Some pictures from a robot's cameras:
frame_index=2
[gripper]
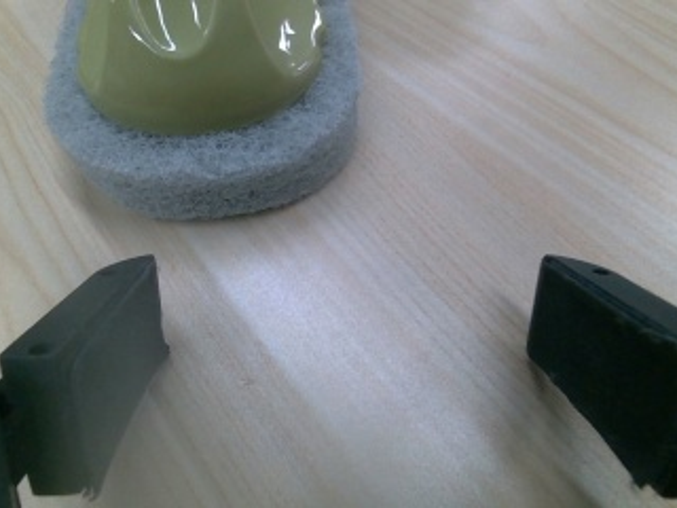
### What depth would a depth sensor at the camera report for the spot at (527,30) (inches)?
6.3 inches.

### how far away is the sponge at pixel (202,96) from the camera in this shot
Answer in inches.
3.8 inches.

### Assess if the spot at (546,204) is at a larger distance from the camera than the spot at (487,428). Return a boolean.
True

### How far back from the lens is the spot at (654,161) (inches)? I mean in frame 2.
5.3 inches.

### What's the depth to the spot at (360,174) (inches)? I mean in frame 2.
5.0 inches.

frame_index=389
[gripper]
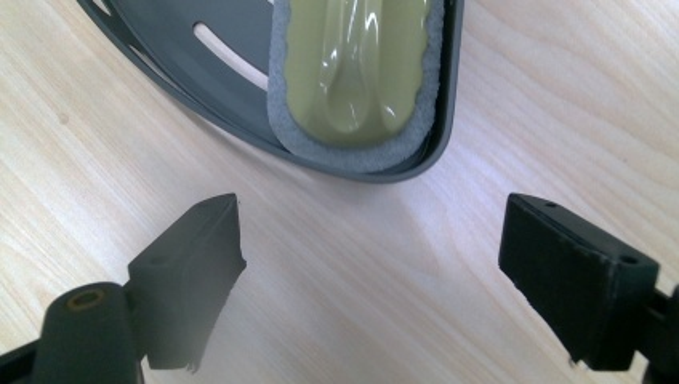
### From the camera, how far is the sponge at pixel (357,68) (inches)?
5.5 inches.

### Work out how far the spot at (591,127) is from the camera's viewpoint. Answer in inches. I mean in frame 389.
7.1 inches.

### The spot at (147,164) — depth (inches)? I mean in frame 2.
3.9 inches.

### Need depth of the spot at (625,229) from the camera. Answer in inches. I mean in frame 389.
7.1 inches.

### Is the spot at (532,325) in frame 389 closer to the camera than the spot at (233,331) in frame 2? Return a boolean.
False

